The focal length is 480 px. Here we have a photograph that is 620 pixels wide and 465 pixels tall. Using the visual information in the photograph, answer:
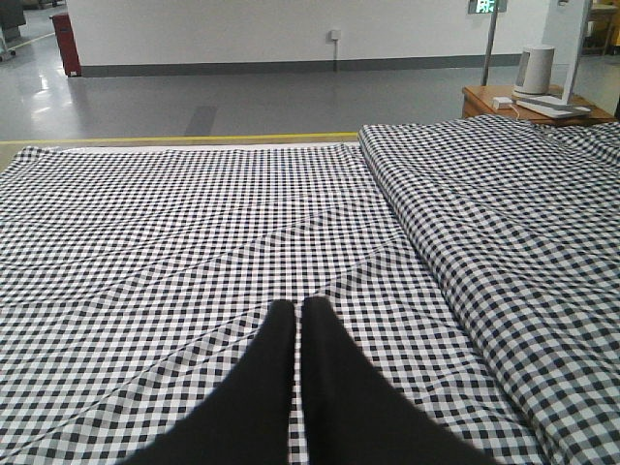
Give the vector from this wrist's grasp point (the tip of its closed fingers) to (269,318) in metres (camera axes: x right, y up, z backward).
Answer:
(-0.007, 0.007, 0.016)

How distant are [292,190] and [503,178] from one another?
1.641 ft

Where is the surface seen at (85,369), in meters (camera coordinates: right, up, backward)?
(-0.313, -0.228, -0.705)

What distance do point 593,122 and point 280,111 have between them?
95.52 inches

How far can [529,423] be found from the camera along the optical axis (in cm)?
58.6

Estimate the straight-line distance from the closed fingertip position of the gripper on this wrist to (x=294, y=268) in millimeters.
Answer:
807

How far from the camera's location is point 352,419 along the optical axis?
68 mm

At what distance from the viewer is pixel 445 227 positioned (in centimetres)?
90.1

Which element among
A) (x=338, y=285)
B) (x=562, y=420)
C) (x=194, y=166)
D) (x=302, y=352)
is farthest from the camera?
(x=194, y=166)

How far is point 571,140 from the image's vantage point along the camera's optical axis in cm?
137.4

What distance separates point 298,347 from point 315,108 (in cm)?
383.2

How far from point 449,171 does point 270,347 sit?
43.74 inches

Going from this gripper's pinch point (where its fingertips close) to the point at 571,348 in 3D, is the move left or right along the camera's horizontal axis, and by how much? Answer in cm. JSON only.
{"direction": "right", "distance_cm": 33.7}

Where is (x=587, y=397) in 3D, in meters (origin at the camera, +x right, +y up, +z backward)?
(0.323, -0.207, -0.543)

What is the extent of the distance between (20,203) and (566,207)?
1239mm

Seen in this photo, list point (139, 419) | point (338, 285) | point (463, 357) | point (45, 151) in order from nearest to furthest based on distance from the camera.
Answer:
point (139, 419) → point (463, 357) → point (338, 285) → point (45, 151)

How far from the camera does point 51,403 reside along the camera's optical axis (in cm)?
65.3

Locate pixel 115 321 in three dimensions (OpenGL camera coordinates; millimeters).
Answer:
(-306, -179, -800)

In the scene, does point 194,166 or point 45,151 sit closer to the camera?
point 194,166

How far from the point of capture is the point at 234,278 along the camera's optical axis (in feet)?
2.956

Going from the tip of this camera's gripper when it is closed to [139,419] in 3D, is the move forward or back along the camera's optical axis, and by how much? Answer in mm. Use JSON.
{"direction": "forward", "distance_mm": 504}

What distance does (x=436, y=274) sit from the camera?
0.853m

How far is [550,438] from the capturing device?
53.8 cm

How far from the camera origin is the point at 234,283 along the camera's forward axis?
2.915 feet

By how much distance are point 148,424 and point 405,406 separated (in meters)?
0.633

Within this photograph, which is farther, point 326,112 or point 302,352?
point 326,112

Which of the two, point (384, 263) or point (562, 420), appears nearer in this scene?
point (562, 420)
